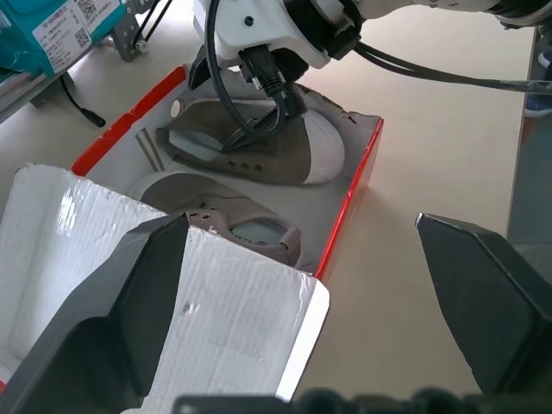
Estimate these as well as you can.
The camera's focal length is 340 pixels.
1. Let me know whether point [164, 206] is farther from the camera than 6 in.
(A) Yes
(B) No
A
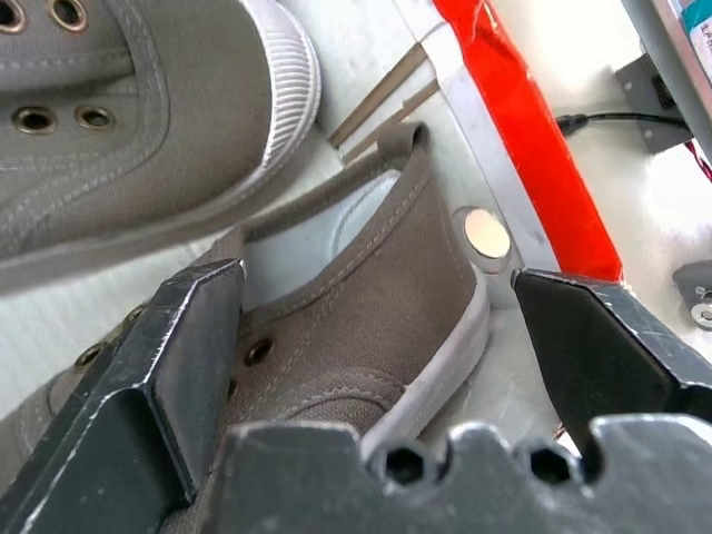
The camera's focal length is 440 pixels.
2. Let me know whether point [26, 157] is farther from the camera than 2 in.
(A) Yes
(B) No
A
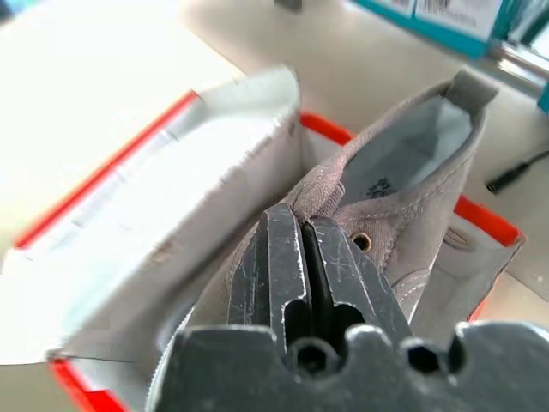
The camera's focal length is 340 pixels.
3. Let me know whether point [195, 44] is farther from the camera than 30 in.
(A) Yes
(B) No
B
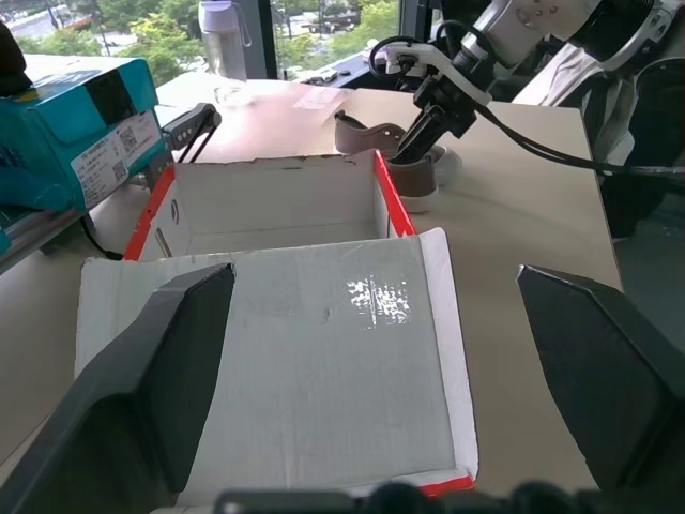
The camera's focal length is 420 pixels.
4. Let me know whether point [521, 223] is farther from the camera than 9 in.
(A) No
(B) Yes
B
